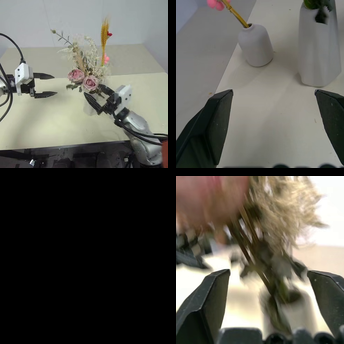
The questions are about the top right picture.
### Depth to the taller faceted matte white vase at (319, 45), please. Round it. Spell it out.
twenty-one centimetres

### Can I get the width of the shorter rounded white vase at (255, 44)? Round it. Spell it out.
seven centimetres

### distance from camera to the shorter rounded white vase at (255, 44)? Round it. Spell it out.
thirty-one centimetres

